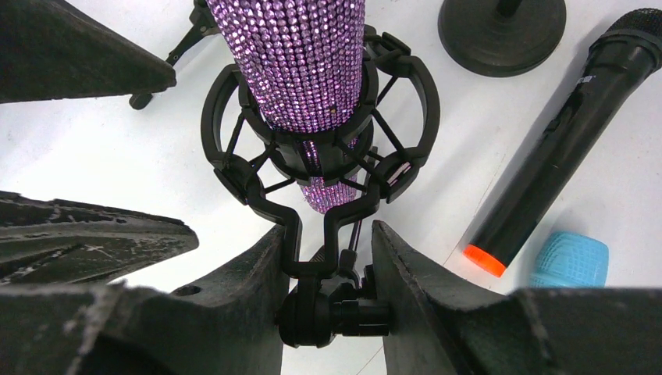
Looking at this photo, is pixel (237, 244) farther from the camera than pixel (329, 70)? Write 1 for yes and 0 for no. 1
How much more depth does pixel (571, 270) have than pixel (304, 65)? Around 6 inches deeper.
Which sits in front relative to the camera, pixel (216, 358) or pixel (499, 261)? Pixel (216, 358).
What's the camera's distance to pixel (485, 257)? I'd say 10 inches.
